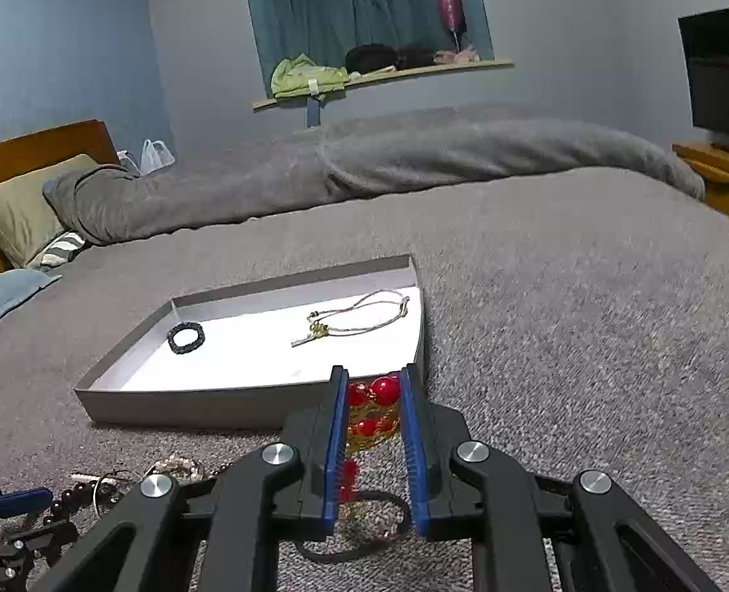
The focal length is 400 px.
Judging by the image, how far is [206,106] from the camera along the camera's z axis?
90.03 inches

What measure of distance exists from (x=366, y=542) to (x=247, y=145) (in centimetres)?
155.4

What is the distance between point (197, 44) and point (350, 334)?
267.6cm

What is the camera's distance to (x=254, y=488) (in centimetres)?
6.7

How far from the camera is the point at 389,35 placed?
2438 mm

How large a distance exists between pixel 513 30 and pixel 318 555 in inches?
100.24

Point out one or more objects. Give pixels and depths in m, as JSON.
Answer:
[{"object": "tray", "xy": [246, 394], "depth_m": 0.233}]

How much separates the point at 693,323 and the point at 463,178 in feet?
1.984

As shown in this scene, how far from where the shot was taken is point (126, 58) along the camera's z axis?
1832mm

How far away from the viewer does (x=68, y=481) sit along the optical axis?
0.216m

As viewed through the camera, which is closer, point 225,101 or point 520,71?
point 520,71

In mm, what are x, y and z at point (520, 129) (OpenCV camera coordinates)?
(329, -350, 738)

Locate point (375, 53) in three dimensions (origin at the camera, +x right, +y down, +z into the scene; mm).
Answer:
(61, -1519, 2146)

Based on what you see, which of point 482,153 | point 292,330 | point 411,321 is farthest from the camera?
point 482,153

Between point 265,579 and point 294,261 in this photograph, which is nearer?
point 265,579

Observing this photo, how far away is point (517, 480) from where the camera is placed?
6.7 cm

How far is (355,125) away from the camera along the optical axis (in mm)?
1301

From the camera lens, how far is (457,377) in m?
0.253
